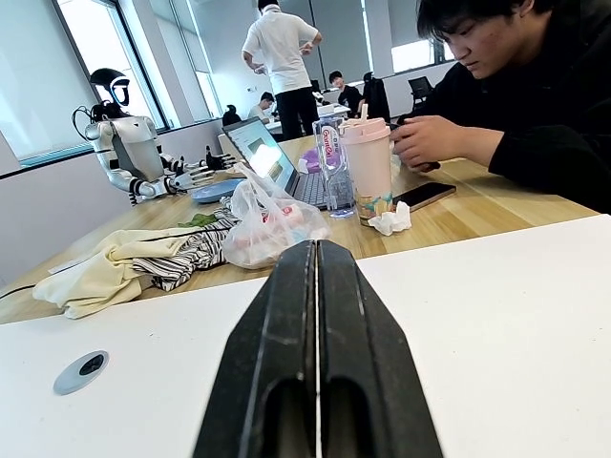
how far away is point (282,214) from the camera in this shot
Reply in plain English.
Somewhere near 52.4cm.
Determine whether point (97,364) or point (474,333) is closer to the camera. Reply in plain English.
Point (474,333), I think.
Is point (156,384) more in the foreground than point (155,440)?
Nope.
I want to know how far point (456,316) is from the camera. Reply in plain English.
It's 30.7cm away.
